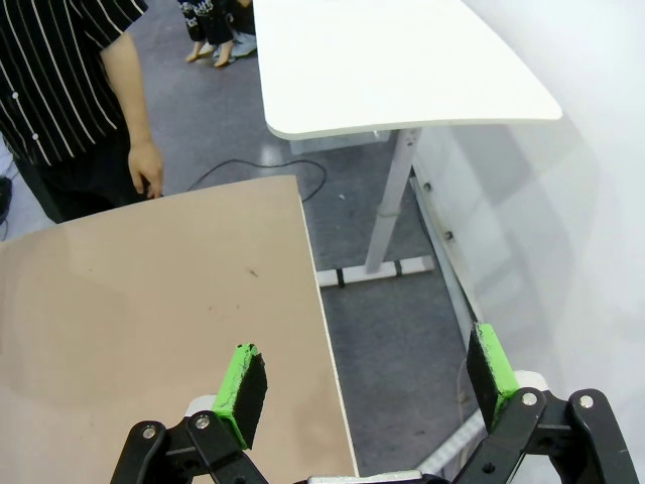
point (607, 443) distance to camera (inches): 2.5
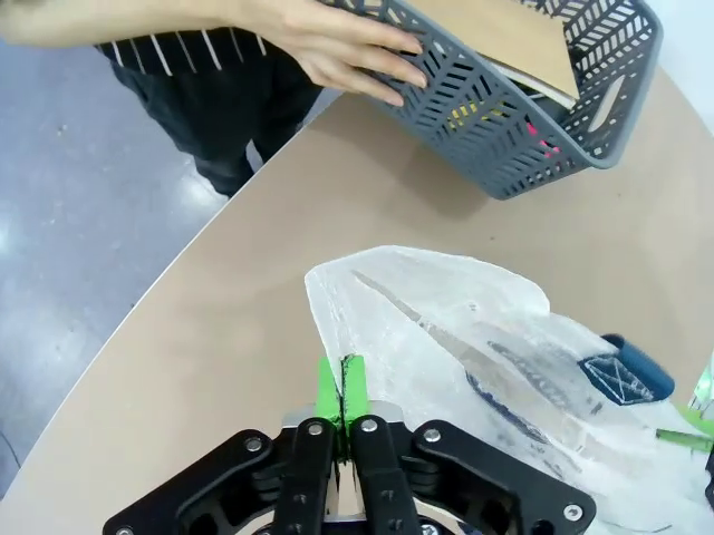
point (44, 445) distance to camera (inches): 11.7
